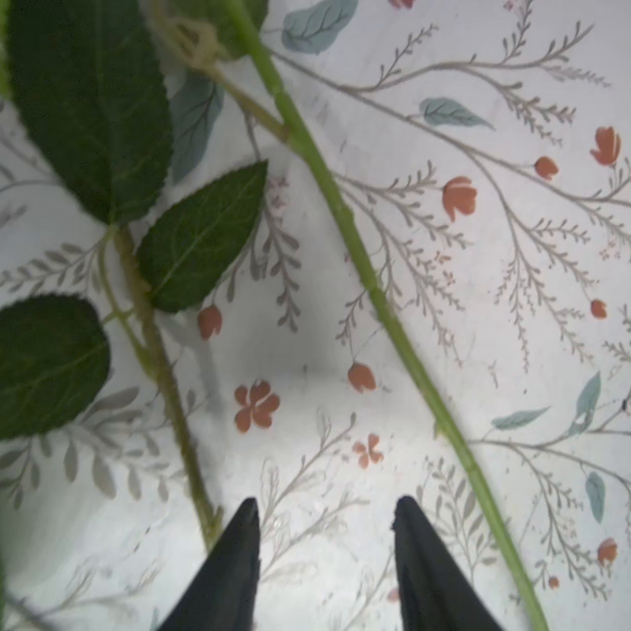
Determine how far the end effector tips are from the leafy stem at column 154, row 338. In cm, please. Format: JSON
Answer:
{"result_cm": 7.3}
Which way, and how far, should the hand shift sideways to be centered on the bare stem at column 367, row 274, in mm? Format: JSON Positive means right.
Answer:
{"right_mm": 16}
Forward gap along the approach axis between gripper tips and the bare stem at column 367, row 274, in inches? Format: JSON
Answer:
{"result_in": 2.4}
